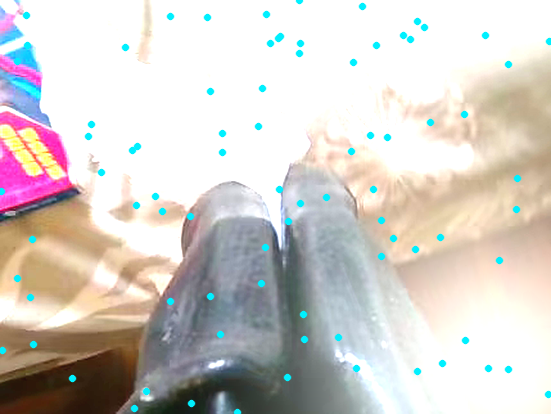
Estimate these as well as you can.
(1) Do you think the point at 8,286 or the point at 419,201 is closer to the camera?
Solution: The point at 8,286
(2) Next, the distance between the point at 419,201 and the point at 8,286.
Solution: 24 cm
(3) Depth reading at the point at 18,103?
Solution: 24 cm
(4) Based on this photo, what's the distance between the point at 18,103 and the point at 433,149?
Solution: 21 cm
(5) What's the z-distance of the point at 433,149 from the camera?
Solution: 29 cm
